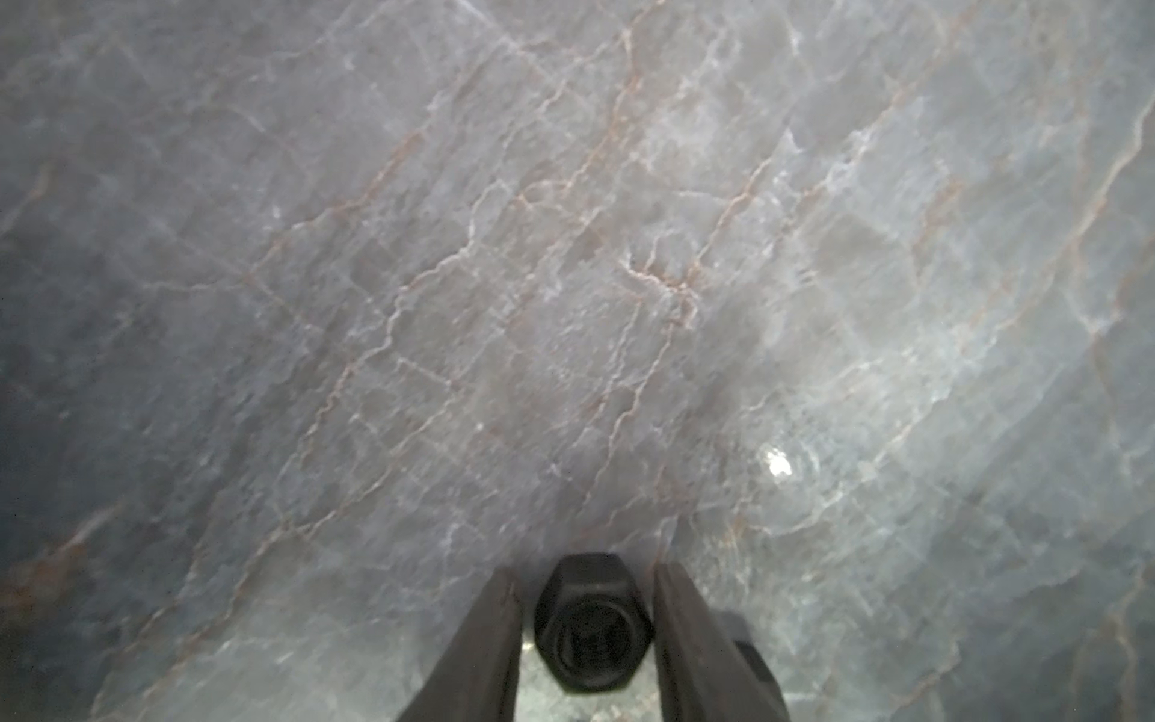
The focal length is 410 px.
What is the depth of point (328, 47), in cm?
8.8
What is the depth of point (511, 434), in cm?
9.7
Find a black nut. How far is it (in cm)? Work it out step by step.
Position in the image: (591, 620)
Edges: (536, 642), (643, 604)
Span in pixels = sqrt((643 - 536)^2 + (642 - 604)^2) = 114 px
True span ≈ 2.4 cm
Depth = focal length * true span / span in pixels = 410 * 2.4 / 114 = 8.6 cm
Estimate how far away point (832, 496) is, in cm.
10.5
